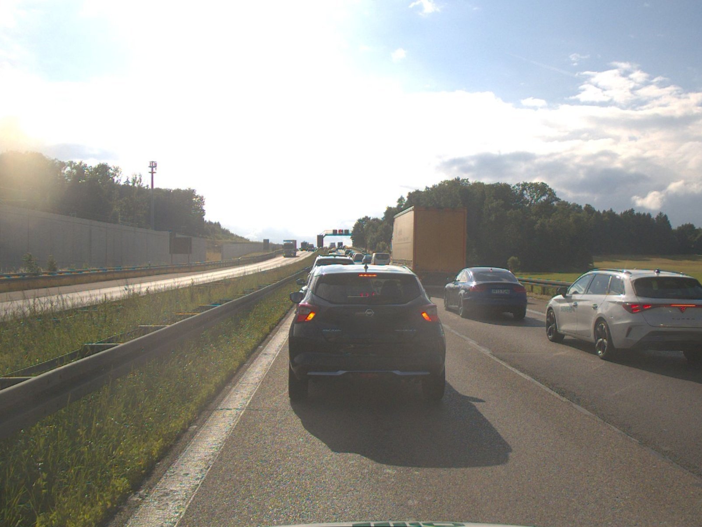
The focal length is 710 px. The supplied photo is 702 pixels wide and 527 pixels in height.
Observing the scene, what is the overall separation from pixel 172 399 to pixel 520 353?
6.73m

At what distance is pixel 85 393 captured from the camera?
5.56 metres

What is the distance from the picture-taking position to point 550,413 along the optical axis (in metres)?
7.27

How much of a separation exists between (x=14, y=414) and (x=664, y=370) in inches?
347

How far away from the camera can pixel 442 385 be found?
7.73 metres

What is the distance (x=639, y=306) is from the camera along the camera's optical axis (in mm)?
10810

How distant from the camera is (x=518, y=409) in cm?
743

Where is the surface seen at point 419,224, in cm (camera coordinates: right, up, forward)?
(327, 176, 3360)

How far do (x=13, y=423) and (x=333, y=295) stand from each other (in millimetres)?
3819

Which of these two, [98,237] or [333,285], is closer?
[333,285]

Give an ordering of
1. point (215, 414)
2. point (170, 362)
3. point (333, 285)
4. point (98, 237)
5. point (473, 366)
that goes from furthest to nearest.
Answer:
point (98, 237), point (473, 366), point (170, 362), point (333, 285), point (215, 414)

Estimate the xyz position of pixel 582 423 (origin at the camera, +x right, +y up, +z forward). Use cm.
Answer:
(222, -146, 674)

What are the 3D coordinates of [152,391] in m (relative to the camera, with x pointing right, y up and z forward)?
(-1.97, -1.22, 7.12)

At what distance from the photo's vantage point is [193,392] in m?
7.90

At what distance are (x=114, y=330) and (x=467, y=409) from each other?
14.8ft

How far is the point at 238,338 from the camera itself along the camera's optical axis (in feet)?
39.6

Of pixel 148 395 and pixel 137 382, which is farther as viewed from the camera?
pixel 137 382

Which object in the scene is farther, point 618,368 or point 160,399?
point 618,368

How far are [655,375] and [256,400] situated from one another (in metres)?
5.68

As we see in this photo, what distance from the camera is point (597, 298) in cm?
1206

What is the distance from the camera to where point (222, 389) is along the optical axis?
8.59 meters

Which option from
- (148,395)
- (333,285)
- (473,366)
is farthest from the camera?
(473,366)

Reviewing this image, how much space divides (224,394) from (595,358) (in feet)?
21.0
